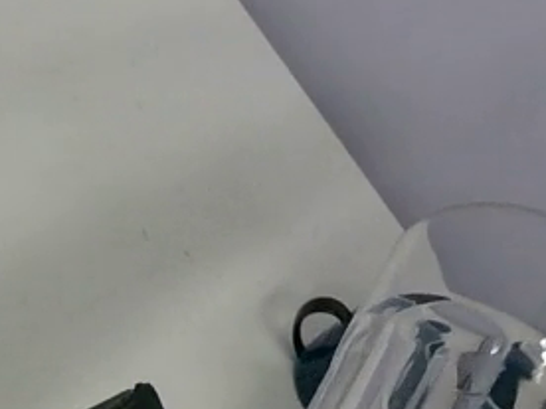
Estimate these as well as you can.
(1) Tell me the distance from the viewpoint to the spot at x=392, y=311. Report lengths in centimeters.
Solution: 16.6
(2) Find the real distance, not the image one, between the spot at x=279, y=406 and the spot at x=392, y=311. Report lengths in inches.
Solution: 16.9
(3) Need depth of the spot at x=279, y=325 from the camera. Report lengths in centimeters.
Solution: 62.1
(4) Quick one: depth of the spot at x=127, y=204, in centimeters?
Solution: 59.3
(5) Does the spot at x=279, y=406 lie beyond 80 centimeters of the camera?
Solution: no
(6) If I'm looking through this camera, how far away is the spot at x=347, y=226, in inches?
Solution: 29.2
